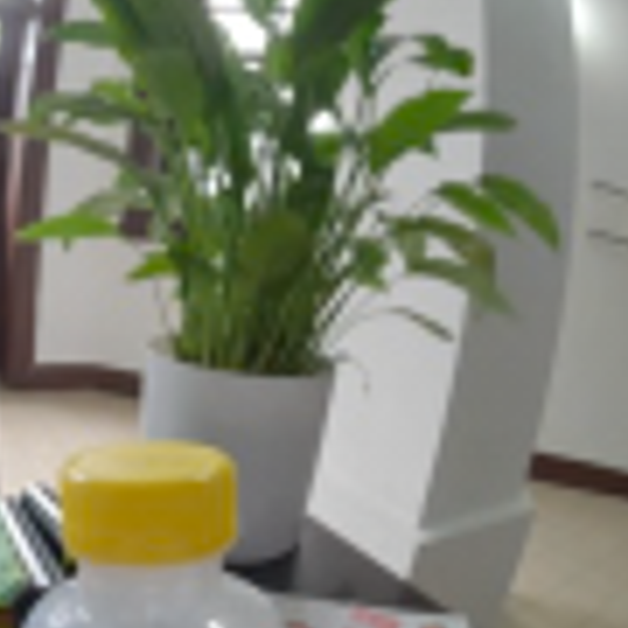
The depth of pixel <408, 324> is 1.24 metres.
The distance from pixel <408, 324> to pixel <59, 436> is 1.87 metres.
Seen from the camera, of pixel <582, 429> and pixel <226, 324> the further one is pixel <582, 429>.
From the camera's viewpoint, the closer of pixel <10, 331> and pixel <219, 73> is pixel <219, 73>.
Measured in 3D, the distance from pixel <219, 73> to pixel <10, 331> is 2.96 metres.
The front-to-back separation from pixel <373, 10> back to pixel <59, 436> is 2.07 metres.
